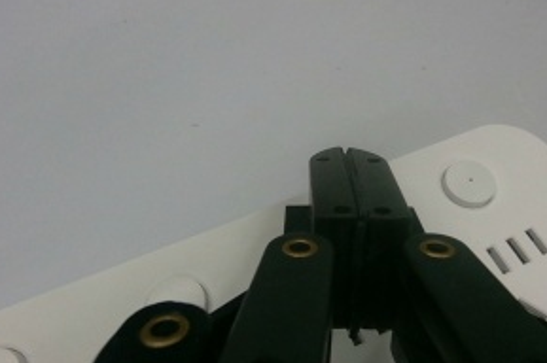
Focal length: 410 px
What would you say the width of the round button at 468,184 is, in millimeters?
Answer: 15 mm.
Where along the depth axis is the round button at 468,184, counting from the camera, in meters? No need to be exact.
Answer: 0.12 m.
